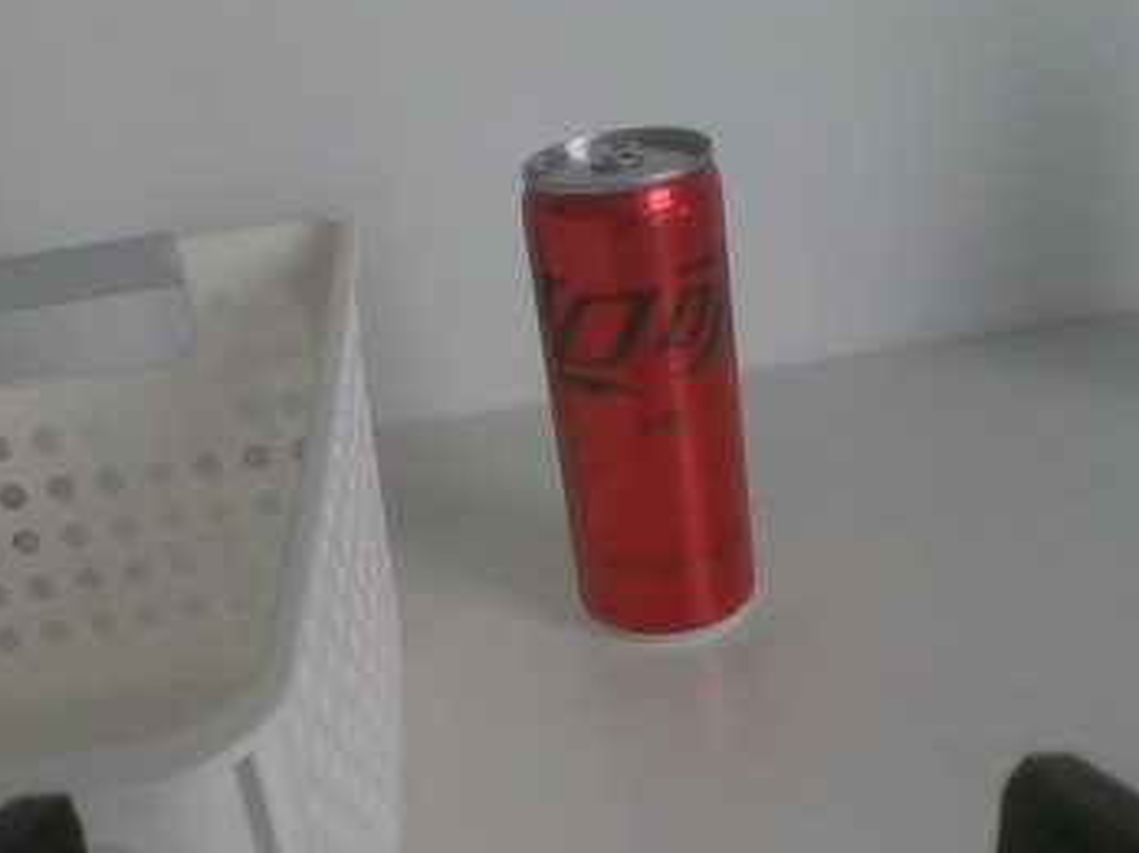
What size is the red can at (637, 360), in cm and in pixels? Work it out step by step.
Real size ~ 15.0 cm
Edges: (614, 129), (665, 635)
Apparent size = sqrt((665 - 614)**2 + (635 - 129)**2) = 509 px
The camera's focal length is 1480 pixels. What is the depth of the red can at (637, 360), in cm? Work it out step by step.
Distance = focal length * real size / apparent size = 1480 * 15.0 / 509 = 43.6 cm
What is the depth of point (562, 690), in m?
0.45
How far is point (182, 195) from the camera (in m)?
0.60
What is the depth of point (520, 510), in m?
0.56
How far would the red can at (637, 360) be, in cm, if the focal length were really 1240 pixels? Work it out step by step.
Distance = focal length * real size / apparent size = 1240 * 15.0 / 509 = 36.5 cm
